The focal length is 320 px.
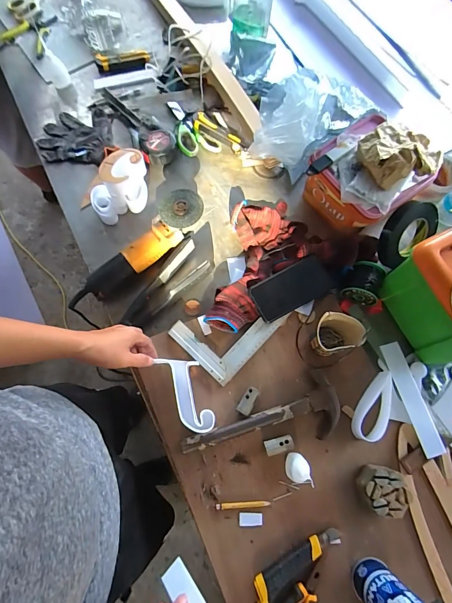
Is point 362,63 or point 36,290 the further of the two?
point 36,290

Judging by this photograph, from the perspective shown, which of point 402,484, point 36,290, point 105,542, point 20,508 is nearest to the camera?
point 20,508

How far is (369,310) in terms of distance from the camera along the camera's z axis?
2.169 feet

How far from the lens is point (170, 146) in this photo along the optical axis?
74.7 centimetres

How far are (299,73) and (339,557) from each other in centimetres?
81.7

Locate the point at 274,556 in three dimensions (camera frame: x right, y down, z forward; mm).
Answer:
(82, 427, 529)

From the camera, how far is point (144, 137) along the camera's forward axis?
766 millimetres

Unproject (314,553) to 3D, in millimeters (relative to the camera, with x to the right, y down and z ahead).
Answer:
(145, 417, 522)

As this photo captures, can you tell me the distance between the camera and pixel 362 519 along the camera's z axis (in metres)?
0.55

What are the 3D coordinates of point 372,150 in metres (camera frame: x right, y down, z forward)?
(0.267, -0.274, 0.606)

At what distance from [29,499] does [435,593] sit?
0.65 metres

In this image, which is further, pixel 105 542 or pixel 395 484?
pixel 395 484

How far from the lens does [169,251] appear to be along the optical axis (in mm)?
674

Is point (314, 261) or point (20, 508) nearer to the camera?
point (20, 508)

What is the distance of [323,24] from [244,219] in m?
0.67

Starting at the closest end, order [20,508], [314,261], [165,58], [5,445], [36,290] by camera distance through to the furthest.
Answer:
[20,508]
[5,445]
[314,261]
[165,58]
[36,290]

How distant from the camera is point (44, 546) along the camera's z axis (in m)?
0.26

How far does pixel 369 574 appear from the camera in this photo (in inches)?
19.41

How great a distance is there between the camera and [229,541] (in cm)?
53.8

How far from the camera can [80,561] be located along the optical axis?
300 millimetres

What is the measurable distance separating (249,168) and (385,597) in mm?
823

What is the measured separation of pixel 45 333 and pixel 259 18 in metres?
0.95

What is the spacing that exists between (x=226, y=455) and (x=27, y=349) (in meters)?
0.37
